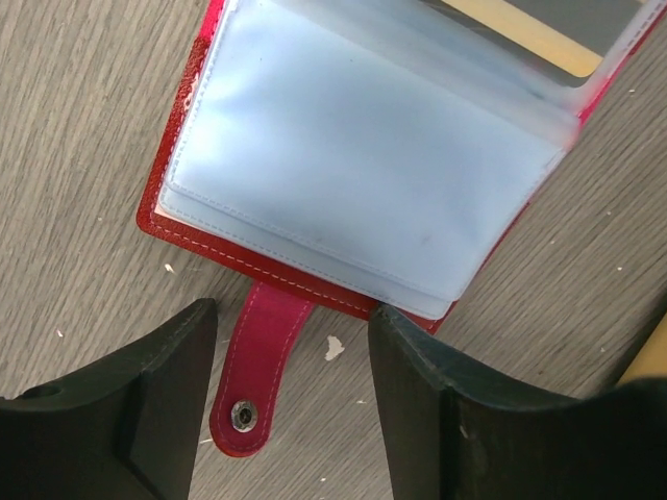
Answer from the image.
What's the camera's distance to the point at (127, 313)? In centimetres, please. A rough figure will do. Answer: 15 cm or so.
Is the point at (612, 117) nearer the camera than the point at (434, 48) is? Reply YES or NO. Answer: NO
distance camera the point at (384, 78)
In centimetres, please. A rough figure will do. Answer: The camera is 11 cm from the point at (384, 78).
